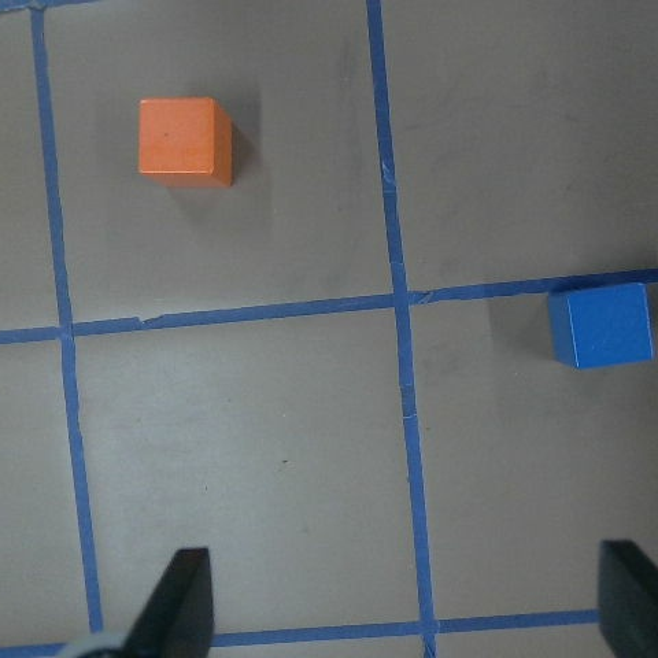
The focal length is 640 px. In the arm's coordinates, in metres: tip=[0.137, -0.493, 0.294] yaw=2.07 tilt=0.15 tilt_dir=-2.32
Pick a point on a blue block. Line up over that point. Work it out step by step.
Blue block: at (602, 329)
Going straight down, the gripper lands at: (392, 420)
Gap right in the image: about 0.133 m
Gap up in the image: about 0.060 m
Image right, in the arm's axes = (cos(yaw), sin(yaw)) = (cos(2.07), sin(2.07)) = (-0.479, 0.878)
Image up, in the arm's axes = (-sin(yaw), cos(yaw)) = (-0.878, -0.479)
Move = gap right * image right + gap up * image up = 0.133 * (-0.479, 0.878) + 0.060 * (-0.878, -0.479) = (-0.116, 0.088) m
Goal = tip + move = (0.137, -0.493) + (-0.116, 0.088) = (0.021, -0.405) m
Length of the move = sqrt((-0.116)^2 + 0.088^2) = 0.146 m
Lined up already (within 0.02 m)? 0.146 >= 0.02, so no
